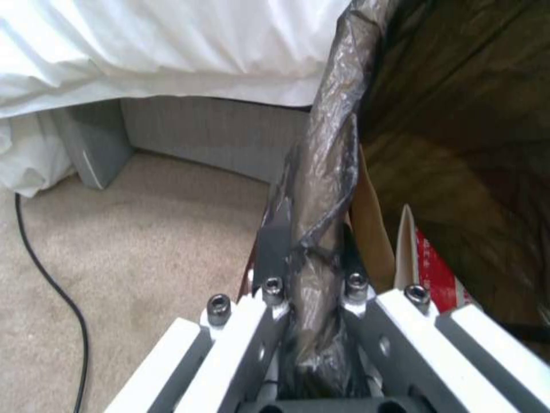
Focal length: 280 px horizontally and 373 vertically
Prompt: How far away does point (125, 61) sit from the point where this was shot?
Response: around 0.430 m

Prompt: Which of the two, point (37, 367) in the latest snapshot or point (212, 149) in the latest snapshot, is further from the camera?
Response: point (212, 149) in the latest snapshot

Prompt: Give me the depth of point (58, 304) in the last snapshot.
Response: around 0.475 m

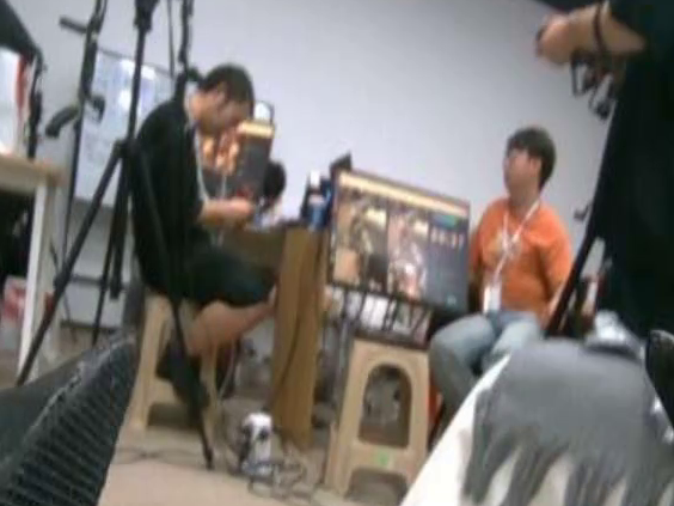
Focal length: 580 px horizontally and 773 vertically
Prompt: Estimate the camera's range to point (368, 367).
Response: around 1.932 m

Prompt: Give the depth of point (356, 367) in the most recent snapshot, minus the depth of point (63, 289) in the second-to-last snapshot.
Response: 1.442 m

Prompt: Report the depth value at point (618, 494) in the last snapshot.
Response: around 0.492 m

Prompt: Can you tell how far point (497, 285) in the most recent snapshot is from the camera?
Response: around 2.280 m

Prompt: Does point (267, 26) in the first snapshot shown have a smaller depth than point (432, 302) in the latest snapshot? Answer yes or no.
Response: yes

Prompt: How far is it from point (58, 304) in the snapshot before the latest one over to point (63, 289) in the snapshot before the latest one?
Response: around 0.023 m

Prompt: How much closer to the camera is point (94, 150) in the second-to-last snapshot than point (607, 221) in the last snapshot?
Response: 0.737 m

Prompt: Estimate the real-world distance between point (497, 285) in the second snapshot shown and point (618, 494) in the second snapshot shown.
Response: around 1.831 m

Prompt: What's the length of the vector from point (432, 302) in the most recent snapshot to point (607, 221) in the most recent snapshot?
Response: around 0.794 m

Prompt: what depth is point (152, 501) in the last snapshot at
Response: around 1.573 m

